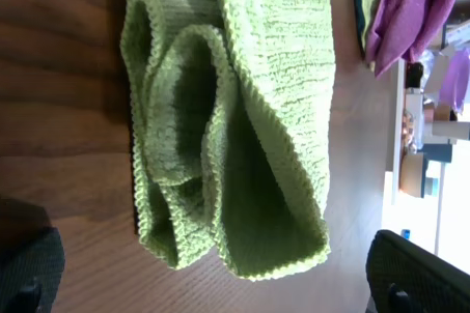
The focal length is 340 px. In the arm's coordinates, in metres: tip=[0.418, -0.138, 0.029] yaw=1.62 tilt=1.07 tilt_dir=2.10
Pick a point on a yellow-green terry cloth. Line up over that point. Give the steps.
Yellow-green terry cloth: pixel (227, 37)
Going straight down, the gripper lands at: (110, 220)
Error right in the picture ≈ 0.008 m
Error up in the picture ≈ 0.060 m
Picture right, in the arm's axes = (cos(yaw), sin(yaw)) = (cos(1.62), sin(1.62)) = (-0.049, 0.999)
Picture up, in the arm's axes = (-sin(yaw), cos(yaw)) = (-0.999, -0.049)
Move = error right × picture right + error up × picture up = 0.008 × (-0.049, 0.999) + 0.060 × (-0.999, -0.049) = (-0.060, 0.005) m
Goal = tip + move = (0.418, -0.138) + (-0.060, 0.005) = (0.358, -0.133) m
Distance to move = √((-0.060)² + 0.005²) = 0.060 m
Lined up before moving (within 0.02 m)? 0.060 ≥ 0.02, so no
